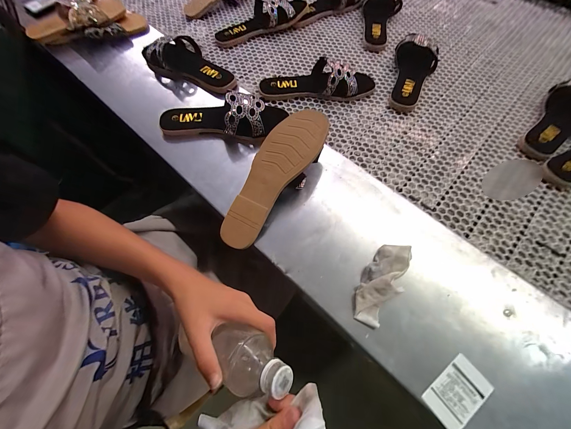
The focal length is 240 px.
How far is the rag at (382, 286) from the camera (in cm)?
34.7
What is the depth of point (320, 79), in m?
0.512
